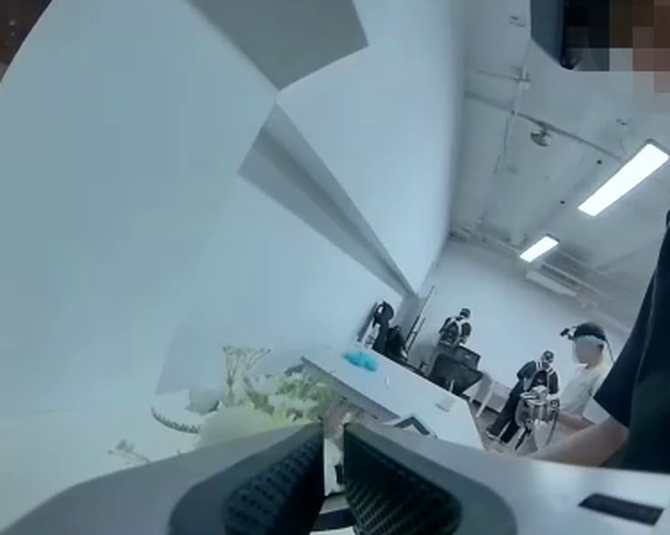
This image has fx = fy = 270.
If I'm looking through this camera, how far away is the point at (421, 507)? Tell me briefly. 6 centimeters or so.
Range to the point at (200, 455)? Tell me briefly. 7 centimeters or so.
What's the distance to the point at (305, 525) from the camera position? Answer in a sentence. It's about 8 centimeters away.
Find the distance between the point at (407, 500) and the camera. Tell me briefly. Approximately 6 centimeters.
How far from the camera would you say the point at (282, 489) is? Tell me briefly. 7 centimeters.
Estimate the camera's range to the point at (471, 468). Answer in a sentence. The depth is 6 centimeters.
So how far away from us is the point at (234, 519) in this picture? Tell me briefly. About 5 centimeters from the camera.
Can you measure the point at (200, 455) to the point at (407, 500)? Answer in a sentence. It comes to 6 centimeters.
